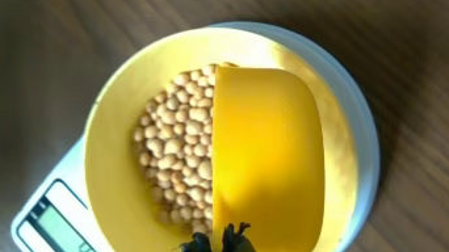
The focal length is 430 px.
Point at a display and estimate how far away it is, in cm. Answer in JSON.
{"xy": [79, 251], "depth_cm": 26.6}
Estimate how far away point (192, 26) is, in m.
0.263
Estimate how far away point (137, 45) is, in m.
0.271
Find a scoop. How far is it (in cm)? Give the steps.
Pixel: (268, 169)
Endpoints: (213, 168), (323, 168)
Size in pixels = 323 - 213 = 110 px
Physical size ≈ 3.1 cm
Distance from the camera = focal length × physical size / size in pixels = 430 × 3.1 / 110 = 12.1 cm
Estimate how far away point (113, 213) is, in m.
0.200
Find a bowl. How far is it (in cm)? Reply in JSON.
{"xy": [143, 240], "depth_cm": 20.4}
